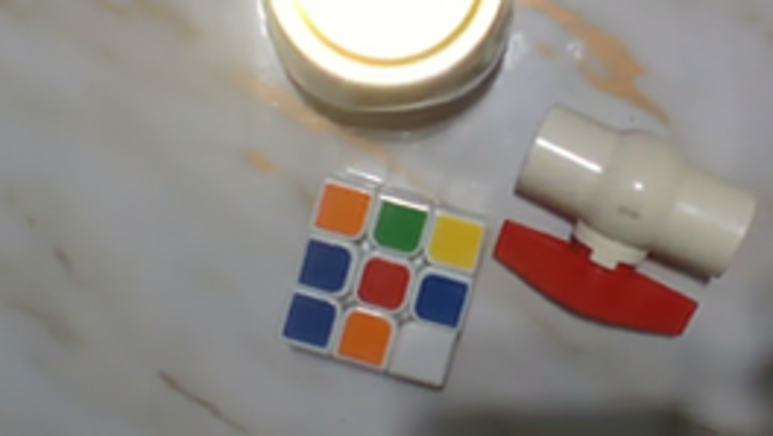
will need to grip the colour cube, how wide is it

Roughly 2.1 inches.

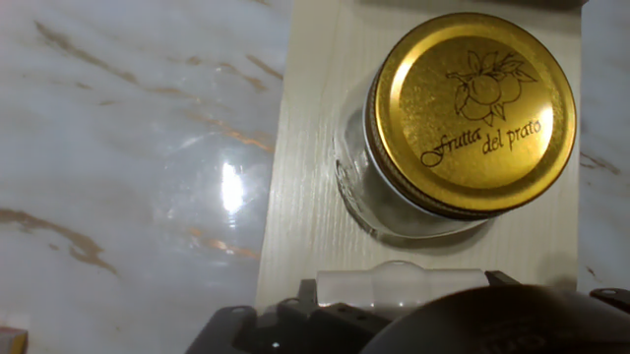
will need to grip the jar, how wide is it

Roughly 2.7 inches.

